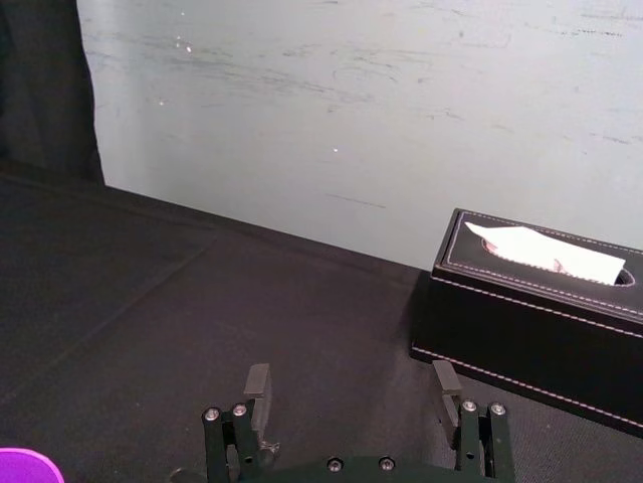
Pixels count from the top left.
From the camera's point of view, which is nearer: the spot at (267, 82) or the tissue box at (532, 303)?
the tissue box at (532, 303)
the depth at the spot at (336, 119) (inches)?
27.6 inches
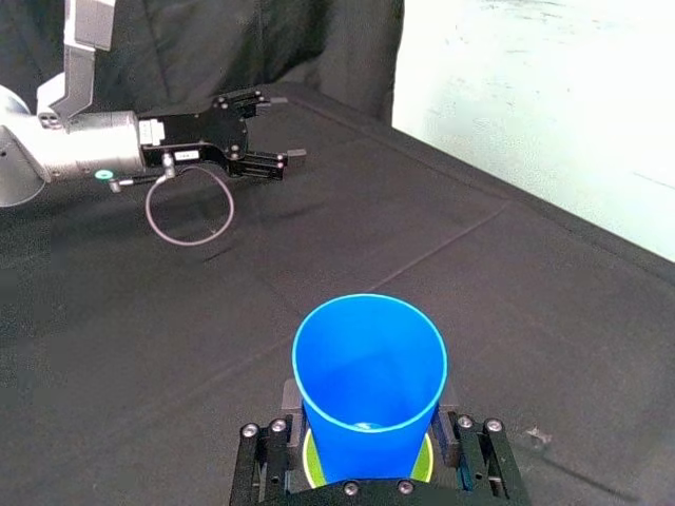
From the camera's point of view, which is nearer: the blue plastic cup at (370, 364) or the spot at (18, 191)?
the blue plastic cup at (370, 364)
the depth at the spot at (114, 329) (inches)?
14.5 inches
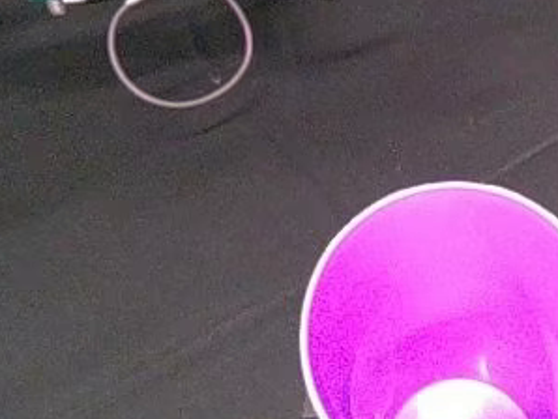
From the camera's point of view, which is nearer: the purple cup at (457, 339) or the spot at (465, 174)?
the purple cup at (457, 339)
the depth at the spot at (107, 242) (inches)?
17.0 inches
